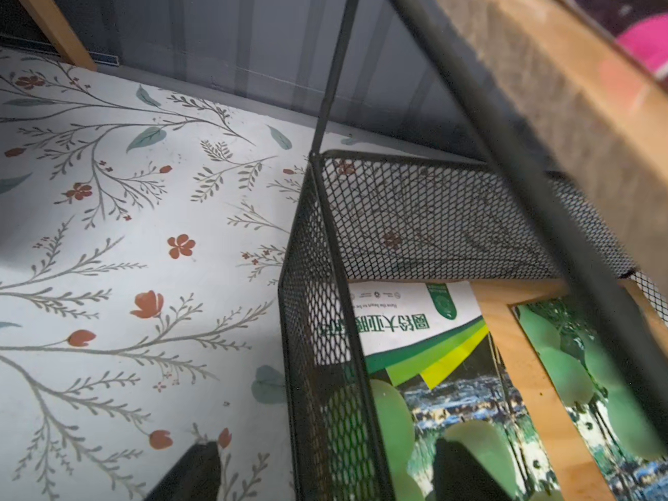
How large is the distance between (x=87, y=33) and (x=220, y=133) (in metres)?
0.16

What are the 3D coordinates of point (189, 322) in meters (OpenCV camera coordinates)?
(-0.079, 0.037, 0.183)

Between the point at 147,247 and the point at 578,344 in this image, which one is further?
the point at 578,344

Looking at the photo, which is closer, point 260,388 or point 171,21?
point 260,388

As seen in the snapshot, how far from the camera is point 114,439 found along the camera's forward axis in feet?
0.47

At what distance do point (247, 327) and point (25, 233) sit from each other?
132mm

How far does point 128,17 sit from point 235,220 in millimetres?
212

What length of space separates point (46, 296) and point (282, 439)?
5.42 inches

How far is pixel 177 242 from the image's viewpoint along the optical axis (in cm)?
20.9

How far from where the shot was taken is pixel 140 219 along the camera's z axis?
0.691 ft

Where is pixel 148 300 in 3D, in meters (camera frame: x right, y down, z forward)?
(-0.102, 0.026, 0.183)

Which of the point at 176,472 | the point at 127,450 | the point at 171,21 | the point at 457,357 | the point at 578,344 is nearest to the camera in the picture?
the point at 176,472

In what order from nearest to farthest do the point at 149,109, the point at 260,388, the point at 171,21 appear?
the point at 260,388
the point at 149,109
the point at 171,21

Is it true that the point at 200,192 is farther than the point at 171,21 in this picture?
No

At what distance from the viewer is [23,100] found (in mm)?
238

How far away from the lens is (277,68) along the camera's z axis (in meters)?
0.33

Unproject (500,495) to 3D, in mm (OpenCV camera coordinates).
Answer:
(34, 48, 71)

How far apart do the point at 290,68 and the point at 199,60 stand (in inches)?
3.33

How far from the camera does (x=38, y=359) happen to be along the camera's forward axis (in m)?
0.15

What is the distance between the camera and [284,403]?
0.17m

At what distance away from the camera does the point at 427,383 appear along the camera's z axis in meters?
0.18

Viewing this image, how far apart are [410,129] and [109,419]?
34.4 cm

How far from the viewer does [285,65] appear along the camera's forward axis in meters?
0.33
